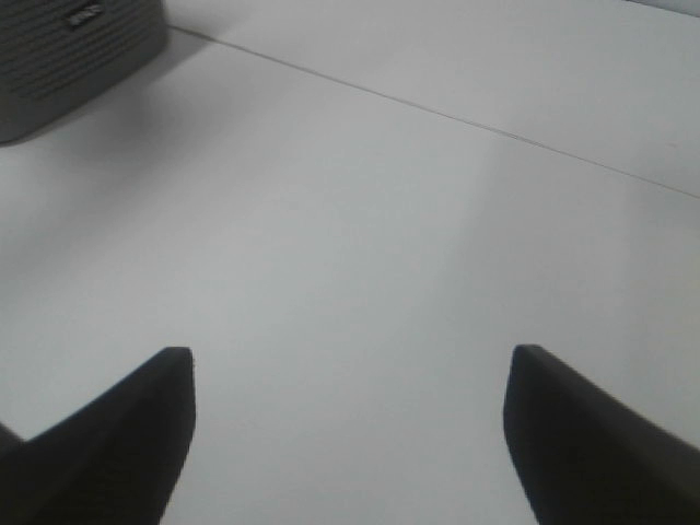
**Looking at this photo, would you say pixel (185, 385) is nearer to the camera than pixel (130, 181)? Return a boolean.**
true

**At what distance from the camera does pixel (642, 489) appear (m)?**
Estimated at 0.072 m.

**Is pixel (389, 453) nearer the camera than pixel (238, 135), or is it the reverse?**
Pixel (389, 453) sits closer.

**In this picture, how far from the camera is pixel (605, 214) (m)?**
Around 0.496 m.

**So how far away from us is pixel (88, 167) in this picture (m)?**
Close to 0.526 m.

**What's the distance between pixel (238, 135) and pixel (185, 385) (m)?**
Looks like 0.483 m.

**What is the true 3D distance from pixel (605, 214) to pixel (642, 489) (m)?**
The distance is about 0.469 m.

